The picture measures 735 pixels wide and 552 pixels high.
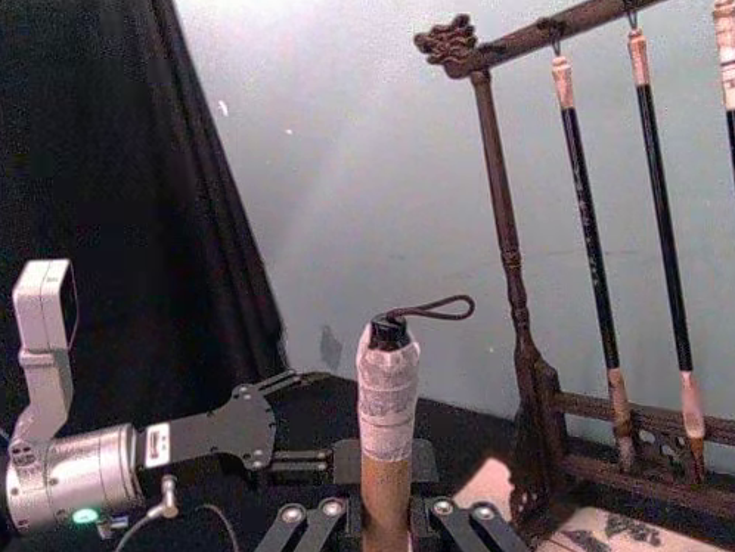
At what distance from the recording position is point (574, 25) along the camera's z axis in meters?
0.317

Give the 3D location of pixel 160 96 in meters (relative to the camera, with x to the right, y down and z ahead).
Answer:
(-0.344, -0.298, 0.953)

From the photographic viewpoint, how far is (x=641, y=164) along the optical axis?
1.438 ft

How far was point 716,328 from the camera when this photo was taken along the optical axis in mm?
430

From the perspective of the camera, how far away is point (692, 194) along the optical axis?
41.6cm

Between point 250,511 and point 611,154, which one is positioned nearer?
point 611,154

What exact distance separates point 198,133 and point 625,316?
0.752 meters

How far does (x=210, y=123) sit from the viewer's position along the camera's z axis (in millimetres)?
983

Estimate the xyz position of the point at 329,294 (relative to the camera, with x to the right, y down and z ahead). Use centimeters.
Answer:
(-5.6, 2.7, 86.2)

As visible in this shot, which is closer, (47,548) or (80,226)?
(47,548)

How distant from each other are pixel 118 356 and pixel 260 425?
609mm

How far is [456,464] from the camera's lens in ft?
1.853

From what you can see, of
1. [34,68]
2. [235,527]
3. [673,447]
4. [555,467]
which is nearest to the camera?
[673,447]

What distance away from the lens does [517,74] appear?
503 millimetres

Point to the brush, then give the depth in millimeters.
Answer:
(388, 406), 122 millimeters

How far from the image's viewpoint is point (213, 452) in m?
0.400

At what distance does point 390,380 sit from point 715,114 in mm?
376

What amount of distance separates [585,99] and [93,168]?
75.7cm
